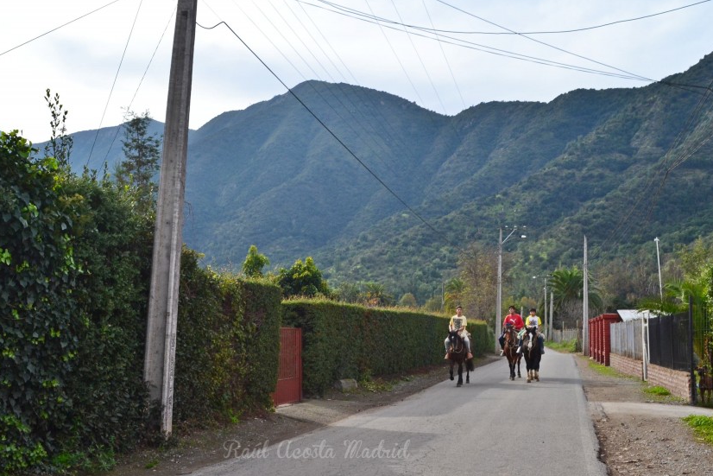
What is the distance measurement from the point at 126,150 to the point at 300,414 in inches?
651

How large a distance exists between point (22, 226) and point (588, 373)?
27.8 m

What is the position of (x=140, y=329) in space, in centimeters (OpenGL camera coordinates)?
(-283, -120, -1006)

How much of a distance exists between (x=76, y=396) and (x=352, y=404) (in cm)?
969

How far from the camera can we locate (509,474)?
8.64m

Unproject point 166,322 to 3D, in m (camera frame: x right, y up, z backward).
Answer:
(-2.51, -1.11, -10.15)

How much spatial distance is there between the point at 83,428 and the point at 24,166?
3.03m

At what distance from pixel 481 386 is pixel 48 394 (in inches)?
615

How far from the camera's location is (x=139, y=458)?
31.3 ft

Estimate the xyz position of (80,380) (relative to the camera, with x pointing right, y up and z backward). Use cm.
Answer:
(-311, -161, -866)

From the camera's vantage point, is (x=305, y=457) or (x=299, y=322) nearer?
(x=305, y=457)

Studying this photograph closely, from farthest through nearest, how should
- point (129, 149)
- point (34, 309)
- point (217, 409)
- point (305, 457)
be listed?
point (129, 149), point (217, 409), point (305, 457), point (34, 309)

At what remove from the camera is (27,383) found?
790 centimetres

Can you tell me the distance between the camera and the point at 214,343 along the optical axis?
1196cm

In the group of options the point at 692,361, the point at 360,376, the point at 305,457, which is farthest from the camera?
the point at 360,376

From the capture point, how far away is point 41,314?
26.2ft

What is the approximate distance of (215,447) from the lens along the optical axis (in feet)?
35.3

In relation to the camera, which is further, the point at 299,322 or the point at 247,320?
the point at 299,322

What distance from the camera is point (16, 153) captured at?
8.00 meters

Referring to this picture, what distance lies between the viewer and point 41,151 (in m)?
8.82

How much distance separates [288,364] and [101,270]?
8.34 meters

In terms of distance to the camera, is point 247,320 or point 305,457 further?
point 247,320

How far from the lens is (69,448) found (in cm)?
862
